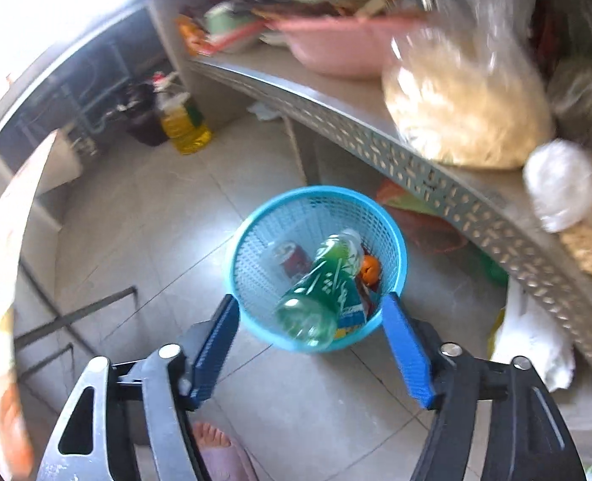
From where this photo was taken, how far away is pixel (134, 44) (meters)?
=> 0.860 m
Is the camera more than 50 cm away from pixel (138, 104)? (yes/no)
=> yes
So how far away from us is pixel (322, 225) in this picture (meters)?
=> 0.494 m
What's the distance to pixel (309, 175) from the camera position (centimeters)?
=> 63.1 cm
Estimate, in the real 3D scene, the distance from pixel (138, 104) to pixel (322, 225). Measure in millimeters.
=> 1037 mm
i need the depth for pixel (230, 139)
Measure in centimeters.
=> 92.5 cm
